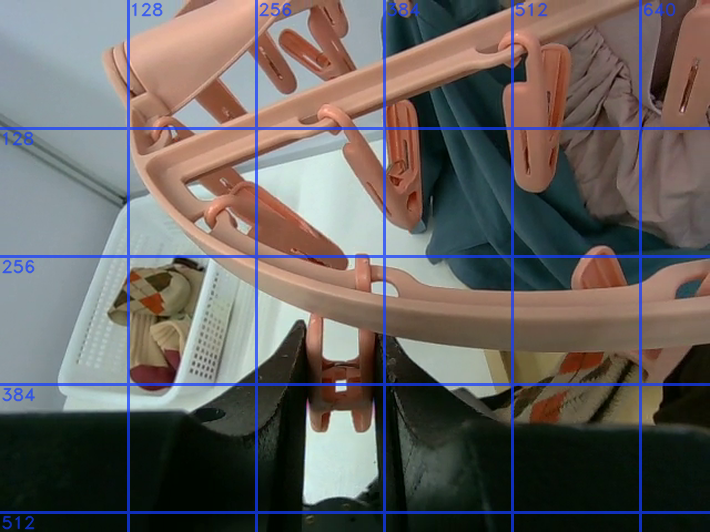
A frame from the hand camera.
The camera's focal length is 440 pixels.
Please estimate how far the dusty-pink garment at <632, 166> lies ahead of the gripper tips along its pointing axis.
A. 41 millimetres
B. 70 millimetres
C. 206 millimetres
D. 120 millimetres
C. 206 millimetres
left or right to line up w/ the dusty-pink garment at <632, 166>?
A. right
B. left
A. right
